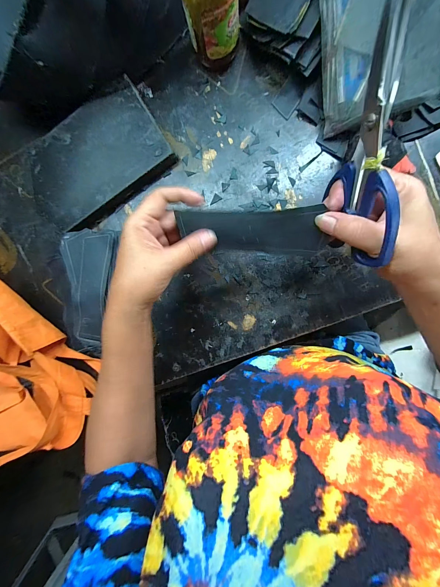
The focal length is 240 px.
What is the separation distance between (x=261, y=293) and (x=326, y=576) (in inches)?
10.27

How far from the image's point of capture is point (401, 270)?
0.698ft

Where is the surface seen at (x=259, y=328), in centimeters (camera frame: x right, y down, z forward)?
(5.6, 4.9, 34.4)

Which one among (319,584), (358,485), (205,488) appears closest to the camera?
(319,584)

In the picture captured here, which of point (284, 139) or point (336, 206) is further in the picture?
point (284, 139)

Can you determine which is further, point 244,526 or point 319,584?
point 244,526

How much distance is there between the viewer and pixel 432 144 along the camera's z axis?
30.8 centimetres

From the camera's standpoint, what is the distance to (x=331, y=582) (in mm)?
135

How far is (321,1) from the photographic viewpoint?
0.858ft

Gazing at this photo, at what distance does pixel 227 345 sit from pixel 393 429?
8.23 inches

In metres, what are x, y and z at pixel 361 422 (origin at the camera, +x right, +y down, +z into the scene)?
(0.112, 0.103, 0.194)

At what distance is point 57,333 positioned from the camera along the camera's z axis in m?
0.36

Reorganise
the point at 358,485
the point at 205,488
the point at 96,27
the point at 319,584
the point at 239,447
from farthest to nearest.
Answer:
the point at 96,27
the point at 239,447
the point at 205,488
the point at 358,485
the point at 319,584

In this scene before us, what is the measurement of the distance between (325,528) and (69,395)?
0.34 metres

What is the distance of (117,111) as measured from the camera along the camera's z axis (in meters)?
0.33

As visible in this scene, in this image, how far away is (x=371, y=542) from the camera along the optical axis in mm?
143

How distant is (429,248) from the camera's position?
7.94 inches

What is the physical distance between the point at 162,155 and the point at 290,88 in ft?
0.63

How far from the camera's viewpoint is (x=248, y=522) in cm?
16.8

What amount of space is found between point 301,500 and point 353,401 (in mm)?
86

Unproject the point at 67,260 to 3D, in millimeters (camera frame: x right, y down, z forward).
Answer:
(-215, -47, 344)

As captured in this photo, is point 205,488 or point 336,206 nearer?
point 205,488

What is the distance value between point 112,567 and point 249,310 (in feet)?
0.90
